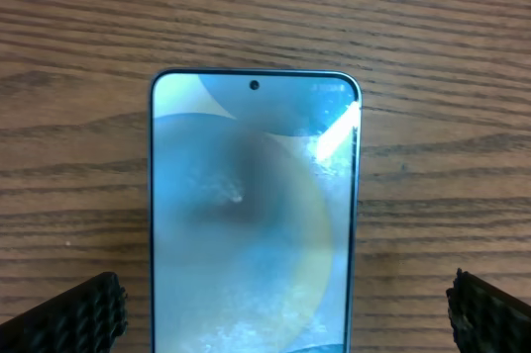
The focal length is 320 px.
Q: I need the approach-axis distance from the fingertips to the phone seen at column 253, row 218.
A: 28 millimeters forward.
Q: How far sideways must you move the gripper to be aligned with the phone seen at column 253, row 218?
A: From here, 8 millimeters to the left.
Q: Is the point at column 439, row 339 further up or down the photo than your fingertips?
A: The point at column 439, row 339 is further down in the photo.
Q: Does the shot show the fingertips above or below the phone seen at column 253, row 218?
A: The fingertips appear below the phone seen at column 253, row 218 in the shot.
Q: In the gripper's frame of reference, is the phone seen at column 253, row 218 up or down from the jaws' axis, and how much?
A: Move 8 millimeters up.
